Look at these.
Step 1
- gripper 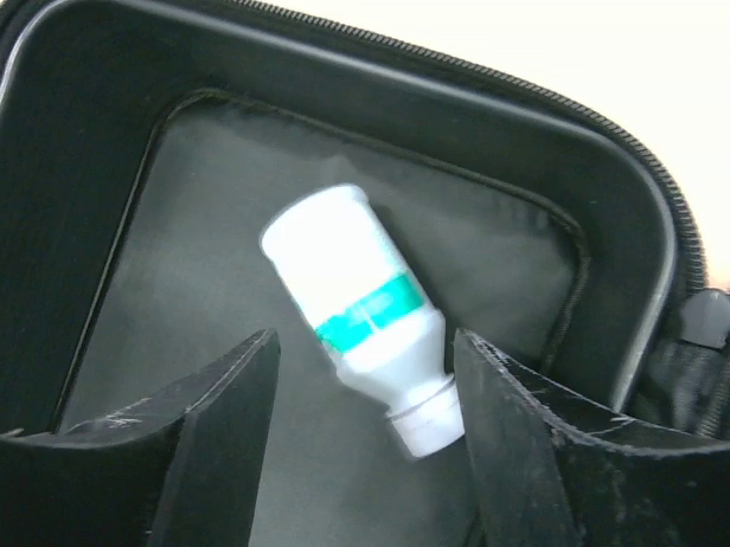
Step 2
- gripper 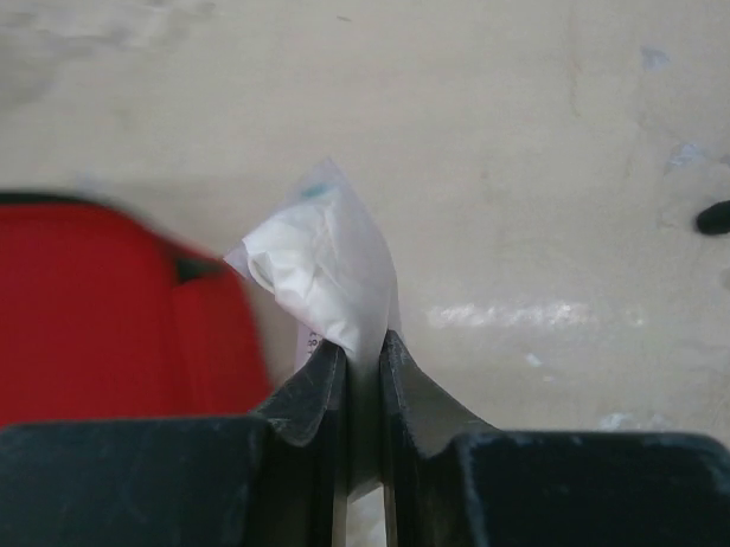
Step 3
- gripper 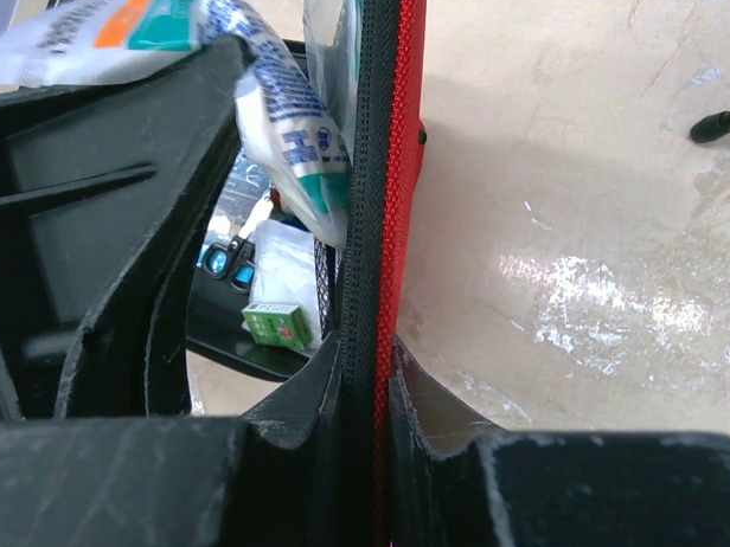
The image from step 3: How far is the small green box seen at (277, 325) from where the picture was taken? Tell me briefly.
Roughly 15.1 in.
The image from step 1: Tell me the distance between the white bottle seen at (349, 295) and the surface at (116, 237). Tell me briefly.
Close to 5.4 in.
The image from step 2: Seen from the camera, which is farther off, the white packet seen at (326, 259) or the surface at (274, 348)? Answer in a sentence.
That would be the surface at (274, 348).
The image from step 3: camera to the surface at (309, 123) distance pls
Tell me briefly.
Somewhere near 3.8 in.
